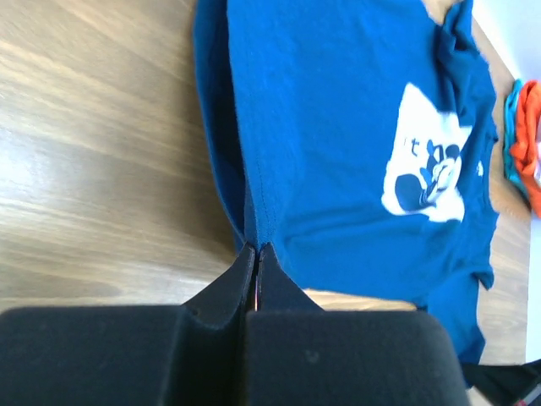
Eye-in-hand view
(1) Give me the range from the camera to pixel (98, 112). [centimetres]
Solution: The camera is 19.8 cm from pixel (98, 112).
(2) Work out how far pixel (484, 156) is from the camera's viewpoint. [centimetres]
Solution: Roughly 56.7 cm.
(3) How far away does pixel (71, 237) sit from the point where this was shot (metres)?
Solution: The camera is 0.187 m from pixel (71, 237).
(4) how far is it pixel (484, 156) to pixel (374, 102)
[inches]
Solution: About 12.7 in.
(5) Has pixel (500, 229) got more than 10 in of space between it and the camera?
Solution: yes
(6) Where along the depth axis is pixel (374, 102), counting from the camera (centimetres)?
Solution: About 37.0 cm from the camera.
